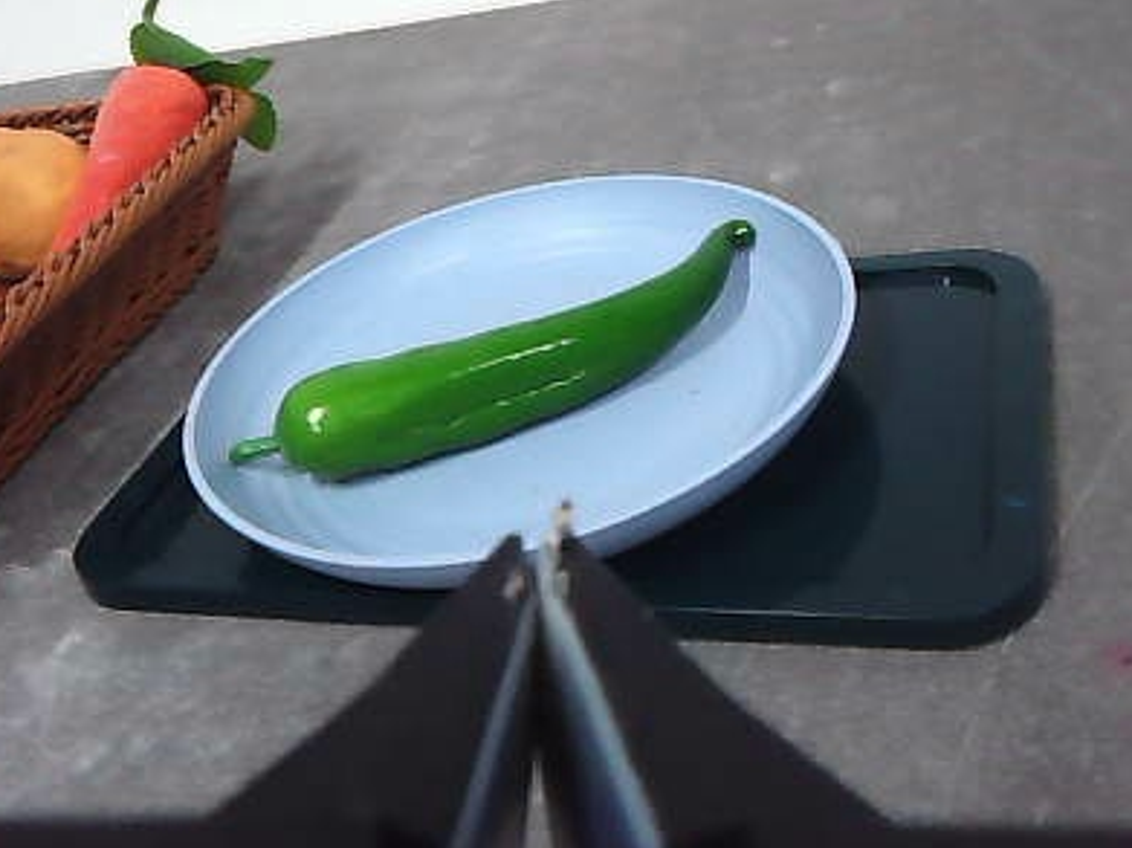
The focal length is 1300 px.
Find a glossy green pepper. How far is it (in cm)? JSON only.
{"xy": [502, 366], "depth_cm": 36.9}
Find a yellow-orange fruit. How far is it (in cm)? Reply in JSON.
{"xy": [4, 195], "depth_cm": 51.3}
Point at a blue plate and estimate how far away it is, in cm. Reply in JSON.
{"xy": [432, 499], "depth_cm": 36.4}
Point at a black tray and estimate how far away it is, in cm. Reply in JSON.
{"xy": [922, 499], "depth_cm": 32.2}
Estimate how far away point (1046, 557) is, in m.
0.293
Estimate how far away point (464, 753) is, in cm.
8.6
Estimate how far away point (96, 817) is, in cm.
30.0
